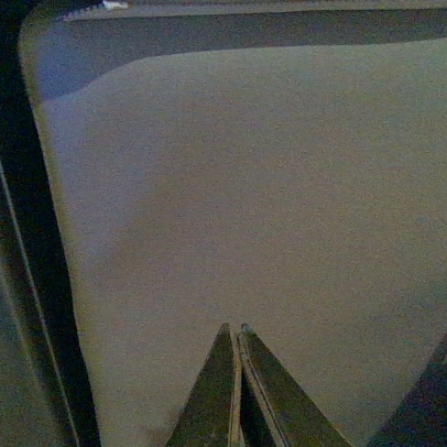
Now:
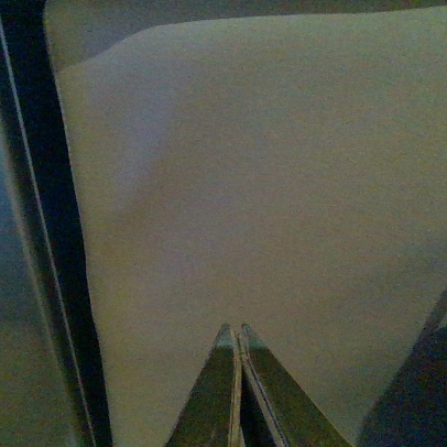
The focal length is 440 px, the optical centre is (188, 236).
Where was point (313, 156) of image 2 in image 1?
[314, 194]
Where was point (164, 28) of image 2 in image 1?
[151, 60]
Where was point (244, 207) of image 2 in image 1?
[241, 245]
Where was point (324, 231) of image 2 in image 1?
[325, 269]
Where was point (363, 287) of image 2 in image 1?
[366, 323]
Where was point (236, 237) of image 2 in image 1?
[231, 275]
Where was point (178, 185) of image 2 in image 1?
[170, 224]
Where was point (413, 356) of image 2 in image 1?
[417, 388]
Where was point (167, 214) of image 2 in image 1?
[158, 252]
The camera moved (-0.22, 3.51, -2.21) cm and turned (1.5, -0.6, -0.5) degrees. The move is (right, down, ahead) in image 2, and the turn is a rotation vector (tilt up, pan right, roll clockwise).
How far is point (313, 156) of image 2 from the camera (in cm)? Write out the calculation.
In image 1: (314, 194)
Lens distortion: small
Without the rotation = (314, 194) rotated by (-1.5, 0.6, 0.5) degrees = (319, 207)
Disparity in y = 207 - 156 = 51 px
Pixels from centre = 207 - 236 = -29 px
Depth = (focal length * move down - pixels from centre * move ahead) / disparity = (440 * 3.51 - (-29) * (-2.21)) / 51 = (1544.4 - 64.09) / 51 = 1480.31 / 51 = 29.0 cm
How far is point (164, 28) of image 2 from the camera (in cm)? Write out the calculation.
In image 1: (151, 60)
Lens distortion: small
Without the rotation = (151, 60) rotated by (-1.5, 0.6, 0.5) degrees = (157, 73)
Disparity in y = 73 - 28 = 45 px
Pixels from centre = 73 - 236 = -163 px
Depth = (focal length * move down - pixels from centre * move ahead) / disparity = (440 * 3.51 - (-163) * (-2.21)) / 45 = (1544.4 - 360.23) / 45 = 1184.17 / 45 = 26.3 cm
